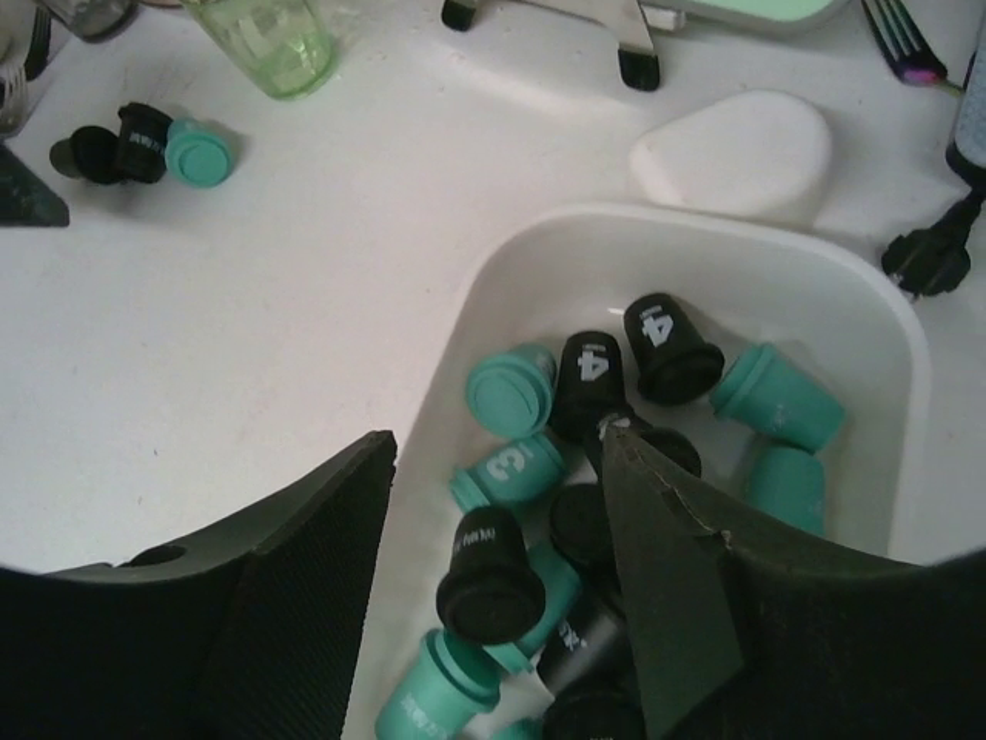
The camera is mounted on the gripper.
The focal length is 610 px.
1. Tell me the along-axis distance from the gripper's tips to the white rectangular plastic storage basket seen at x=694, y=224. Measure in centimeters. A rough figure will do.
11 centimetres
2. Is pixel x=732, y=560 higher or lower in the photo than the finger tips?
lower
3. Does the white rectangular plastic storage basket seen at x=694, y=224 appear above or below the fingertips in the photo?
above
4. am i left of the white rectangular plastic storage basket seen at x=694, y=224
yes
